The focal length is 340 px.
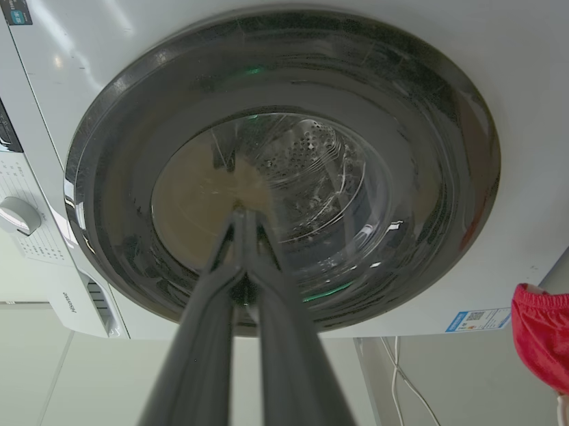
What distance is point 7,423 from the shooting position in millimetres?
1116

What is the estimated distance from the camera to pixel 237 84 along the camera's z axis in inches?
11.76

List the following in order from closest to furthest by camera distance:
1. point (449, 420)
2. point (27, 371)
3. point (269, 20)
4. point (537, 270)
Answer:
point (269, 20)
point (537, 270)
point (449, 420)
point (27, 371)

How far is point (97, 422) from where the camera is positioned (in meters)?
1.186

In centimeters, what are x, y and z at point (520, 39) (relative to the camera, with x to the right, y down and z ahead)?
(23.6, -17.5, 35.6)

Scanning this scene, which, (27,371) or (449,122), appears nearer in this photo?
(449,122)

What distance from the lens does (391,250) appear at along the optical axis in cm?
48.9

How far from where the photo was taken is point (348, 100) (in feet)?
1.072

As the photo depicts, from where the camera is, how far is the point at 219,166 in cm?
42.6

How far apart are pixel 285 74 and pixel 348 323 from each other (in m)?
0.410

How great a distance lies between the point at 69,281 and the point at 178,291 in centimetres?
17.6

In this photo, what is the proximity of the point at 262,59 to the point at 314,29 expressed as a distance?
0.048 m

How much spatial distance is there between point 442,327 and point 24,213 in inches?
28.07

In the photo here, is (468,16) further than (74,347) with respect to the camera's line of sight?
No

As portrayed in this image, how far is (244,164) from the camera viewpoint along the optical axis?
43.9 cm

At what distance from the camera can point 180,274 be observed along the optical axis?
0.485m

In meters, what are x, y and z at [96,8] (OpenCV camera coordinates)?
(-0.169, -0.185, 0.277)

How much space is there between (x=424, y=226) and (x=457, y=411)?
74.0 centimetres

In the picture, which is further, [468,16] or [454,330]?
[454,330]

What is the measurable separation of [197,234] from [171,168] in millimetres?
130

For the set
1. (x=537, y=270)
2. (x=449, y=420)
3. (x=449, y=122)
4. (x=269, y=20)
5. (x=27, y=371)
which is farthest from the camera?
(x=27, y=371)

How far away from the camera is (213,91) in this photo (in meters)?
0.300

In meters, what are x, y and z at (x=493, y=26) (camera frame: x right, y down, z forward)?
(0.203, -0.182, 0.344)
